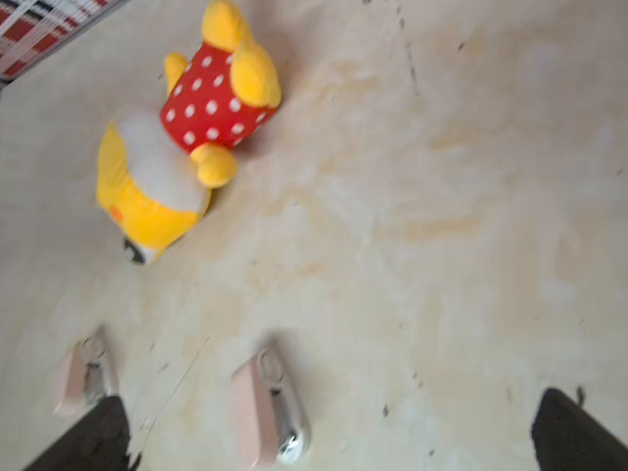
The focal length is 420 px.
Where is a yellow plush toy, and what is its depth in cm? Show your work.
Location: (164, 158)
Edges: (113, 219), (260, 46)
Size in pixels = √((260 − 113)² + (219 − 46)²) = 227 px
Actual size ≈ 17.4 cm
Depth = focal length × actual size / size in pixels = 420 × 17.4 / 227 = 32.2 cm
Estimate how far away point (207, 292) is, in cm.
35.6
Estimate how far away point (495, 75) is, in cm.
25.8
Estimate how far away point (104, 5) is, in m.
0.644
